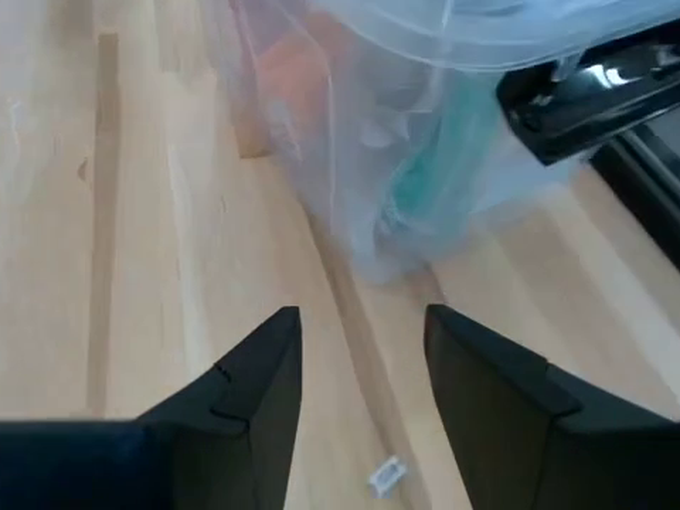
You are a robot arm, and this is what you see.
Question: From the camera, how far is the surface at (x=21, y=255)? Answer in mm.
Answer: 232 millimetres

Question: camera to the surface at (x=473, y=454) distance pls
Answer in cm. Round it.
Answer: 8 centimetres

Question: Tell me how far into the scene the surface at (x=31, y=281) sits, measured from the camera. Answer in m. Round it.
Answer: 0.22 metres

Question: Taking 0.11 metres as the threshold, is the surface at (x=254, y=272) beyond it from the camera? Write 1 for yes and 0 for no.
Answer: 1

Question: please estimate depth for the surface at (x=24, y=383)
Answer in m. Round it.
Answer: 0.20 metres

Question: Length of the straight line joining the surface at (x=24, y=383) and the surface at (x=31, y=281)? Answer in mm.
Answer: 54 millimetres

